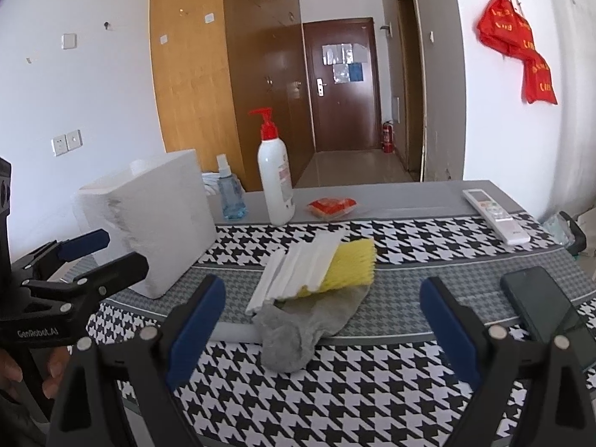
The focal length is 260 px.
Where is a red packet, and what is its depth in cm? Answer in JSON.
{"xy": [332, 207], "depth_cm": 44.6}
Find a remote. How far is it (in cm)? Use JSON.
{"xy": [496, 216], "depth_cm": 35.6}
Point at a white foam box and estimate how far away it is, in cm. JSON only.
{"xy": [148, 219], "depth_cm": 27.6}
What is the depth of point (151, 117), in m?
1.353
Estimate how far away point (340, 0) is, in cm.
292.8
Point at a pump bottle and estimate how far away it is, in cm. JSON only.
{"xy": [276, 176], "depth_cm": 41.5}
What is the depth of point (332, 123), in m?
3.767
